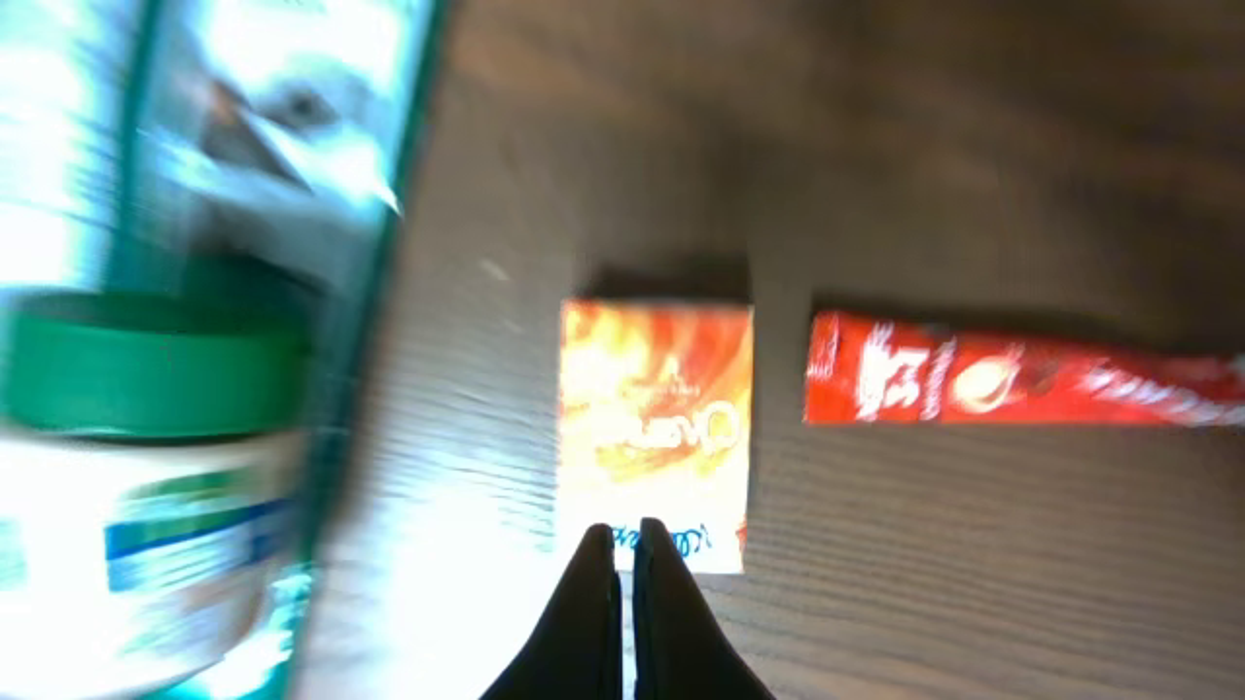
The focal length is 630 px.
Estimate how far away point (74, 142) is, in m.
0.178
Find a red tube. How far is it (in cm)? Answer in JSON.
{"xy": [1014, 380], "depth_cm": 18.1}
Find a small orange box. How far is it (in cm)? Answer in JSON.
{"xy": [658, 420], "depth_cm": 17.1}
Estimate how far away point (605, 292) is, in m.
0.194
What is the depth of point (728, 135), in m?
0.189
